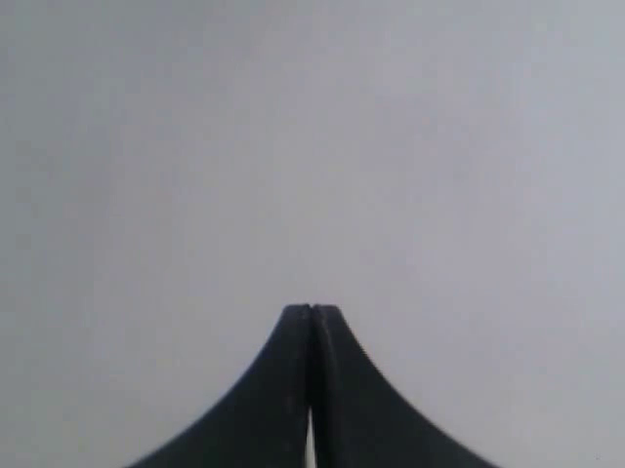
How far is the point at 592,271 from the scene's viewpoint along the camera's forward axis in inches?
18.64

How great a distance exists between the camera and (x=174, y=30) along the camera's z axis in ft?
1.485

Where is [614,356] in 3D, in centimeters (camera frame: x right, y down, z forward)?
(29.9, 14.2, 47.7)

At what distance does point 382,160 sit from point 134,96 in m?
0.242

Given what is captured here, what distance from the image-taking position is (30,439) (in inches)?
17.86

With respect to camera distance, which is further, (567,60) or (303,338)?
(567,60)

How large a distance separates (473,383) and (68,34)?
1.665 ft

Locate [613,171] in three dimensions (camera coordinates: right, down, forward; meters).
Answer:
(0.294, -0.040, 0.471)

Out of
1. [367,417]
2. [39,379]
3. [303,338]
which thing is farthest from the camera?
[39,379]

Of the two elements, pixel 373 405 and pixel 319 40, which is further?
pixel 319 40

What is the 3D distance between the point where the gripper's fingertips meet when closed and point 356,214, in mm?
347

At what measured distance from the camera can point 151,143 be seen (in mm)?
454

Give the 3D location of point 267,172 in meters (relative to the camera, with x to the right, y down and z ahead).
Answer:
(-0.042, -0.039, 0.459)

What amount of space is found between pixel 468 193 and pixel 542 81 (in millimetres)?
130

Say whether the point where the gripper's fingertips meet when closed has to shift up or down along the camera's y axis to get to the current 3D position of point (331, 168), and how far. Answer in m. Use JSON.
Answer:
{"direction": "up", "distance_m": 0.074}

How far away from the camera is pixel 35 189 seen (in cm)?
45.2

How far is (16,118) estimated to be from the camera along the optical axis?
451 mm

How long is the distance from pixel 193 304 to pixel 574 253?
371 millimetres

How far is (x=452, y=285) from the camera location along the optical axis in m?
0.468

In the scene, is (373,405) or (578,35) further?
(578,35)

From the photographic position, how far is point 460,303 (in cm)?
46.9

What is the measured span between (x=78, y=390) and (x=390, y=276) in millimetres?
313

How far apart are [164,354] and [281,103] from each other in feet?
0.862

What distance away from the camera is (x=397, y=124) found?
0.463m

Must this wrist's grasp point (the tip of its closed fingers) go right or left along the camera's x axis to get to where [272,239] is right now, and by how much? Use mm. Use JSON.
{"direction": "left", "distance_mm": 38}

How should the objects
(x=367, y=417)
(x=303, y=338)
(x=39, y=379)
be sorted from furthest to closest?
(x=39, y=379) > (x=303, y=338) > (x=367, y=417)

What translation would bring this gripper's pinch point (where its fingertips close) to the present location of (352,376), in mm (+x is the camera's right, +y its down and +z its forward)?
(5, -3, -36)
